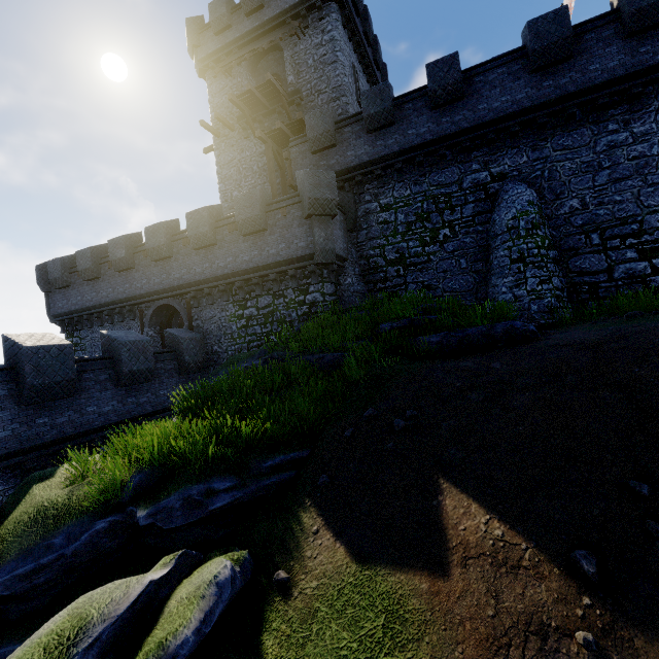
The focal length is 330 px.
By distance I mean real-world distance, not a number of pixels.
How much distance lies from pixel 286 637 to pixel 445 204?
15.8 meters

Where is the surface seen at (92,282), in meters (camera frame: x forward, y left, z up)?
(20.25, 14.59, 2.88)

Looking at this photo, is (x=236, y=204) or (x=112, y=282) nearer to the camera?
(x=236, y=204)

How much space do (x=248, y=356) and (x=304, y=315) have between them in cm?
338

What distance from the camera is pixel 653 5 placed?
11445 mm

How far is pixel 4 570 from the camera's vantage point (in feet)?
18.0

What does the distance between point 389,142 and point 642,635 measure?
56.3 feet

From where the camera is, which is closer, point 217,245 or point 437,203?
point 437,203

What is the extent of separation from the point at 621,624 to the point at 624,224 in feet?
46.7

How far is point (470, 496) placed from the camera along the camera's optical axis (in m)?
5.18

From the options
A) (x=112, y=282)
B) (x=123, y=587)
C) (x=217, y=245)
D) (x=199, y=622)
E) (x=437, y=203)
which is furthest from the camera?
(x=112, y=282)

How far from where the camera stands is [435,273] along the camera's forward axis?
15.4 meters

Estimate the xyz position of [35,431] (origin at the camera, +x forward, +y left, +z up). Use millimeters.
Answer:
(10383, 9263, -3228)

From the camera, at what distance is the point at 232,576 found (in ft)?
14.0

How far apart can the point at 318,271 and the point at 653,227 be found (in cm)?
1292

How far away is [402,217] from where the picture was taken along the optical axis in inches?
629

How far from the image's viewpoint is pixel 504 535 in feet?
14.9

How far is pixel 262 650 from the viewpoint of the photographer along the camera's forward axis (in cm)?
416

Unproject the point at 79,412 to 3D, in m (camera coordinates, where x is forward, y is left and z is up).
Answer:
(11.59, 8.78, -2.91)

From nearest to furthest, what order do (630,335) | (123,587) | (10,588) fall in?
1. (123,587)
2. (10,588)
3. (630,335)

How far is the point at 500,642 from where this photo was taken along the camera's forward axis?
365cm

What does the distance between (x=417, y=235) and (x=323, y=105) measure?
1043cm

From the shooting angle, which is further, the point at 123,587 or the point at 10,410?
the point at 10,410
